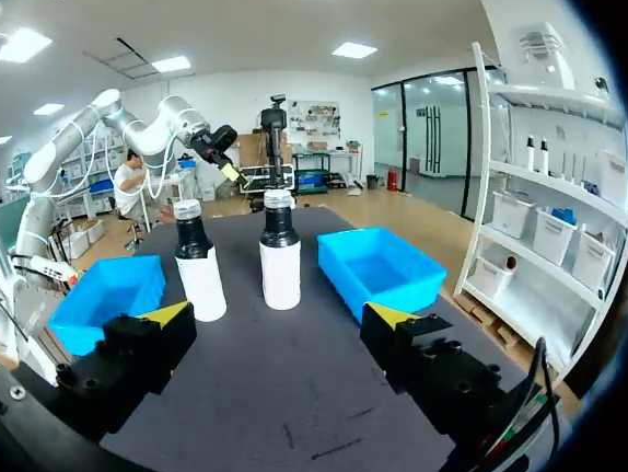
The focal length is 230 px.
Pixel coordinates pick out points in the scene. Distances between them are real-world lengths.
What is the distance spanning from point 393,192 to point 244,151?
2.893 metres

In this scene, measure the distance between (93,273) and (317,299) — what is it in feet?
1.529

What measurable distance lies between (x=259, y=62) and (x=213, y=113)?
127.9cm

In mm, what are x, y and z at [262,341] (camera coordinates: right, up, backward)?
(-74, -158, -314)

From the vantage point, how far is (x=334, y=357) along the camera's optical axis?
294mm

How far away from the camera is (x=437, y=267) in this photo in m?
0.373

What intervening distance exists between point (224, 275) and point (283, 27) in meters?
3.216

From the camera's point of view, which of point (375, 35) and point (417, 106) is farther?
point (417, 106)

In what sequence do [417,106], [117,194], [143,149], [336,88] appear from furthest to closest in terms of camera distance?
[336,88]
[417,106]
[117,194]
[143,149]

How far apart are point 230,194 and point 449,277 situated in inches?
143.77

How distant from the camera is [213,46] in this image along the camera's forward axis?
2261 mm

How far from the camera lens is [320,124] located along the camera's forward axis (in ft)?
14.153

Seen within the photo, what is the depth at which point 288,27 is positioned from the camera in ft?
6.851

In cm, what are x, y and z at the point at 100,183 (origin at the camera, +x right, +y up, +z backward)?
(-391.1, 93.6, -281.7)

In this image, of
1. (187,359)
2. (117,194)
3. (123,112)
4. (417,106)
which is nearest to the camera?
(187,359)

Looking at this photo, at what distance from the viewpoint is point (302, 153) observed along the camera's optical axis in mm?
4079

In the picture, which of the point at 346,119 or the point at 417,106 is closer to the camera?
the point at 417,106

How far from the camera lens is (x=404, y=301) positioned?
1.103ft

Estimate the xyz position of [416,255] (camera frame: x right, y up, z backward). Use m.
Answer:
(0.204, -0.040, -0.427)

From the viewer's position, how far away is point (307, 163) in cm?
434.7

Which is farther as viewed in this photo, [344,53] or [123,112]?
[344,53]

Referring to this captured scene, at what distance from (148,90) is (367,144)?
4.747 m

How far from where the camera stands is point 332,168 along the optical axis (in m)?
4.674
